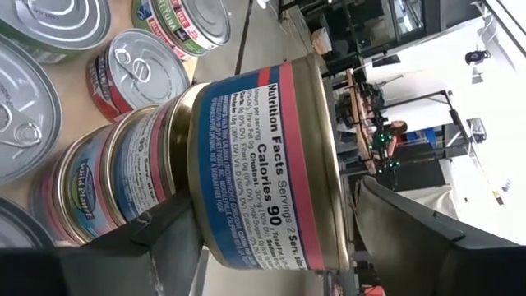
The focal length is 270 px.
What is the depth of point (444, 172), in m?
4.45
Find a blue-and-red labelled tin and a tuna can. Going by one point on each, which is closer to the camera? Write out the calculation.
Blue-and-red labelled tin: at (86, 208), depth ≈ 13.2 cm
Tuna can: at (264, 177), depth ≈ 8.4 cm
Comparison: 8.4 < 13.2
Answer: tuna can
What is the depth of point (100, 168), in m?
0.12
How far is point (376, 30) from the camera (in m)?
4.87
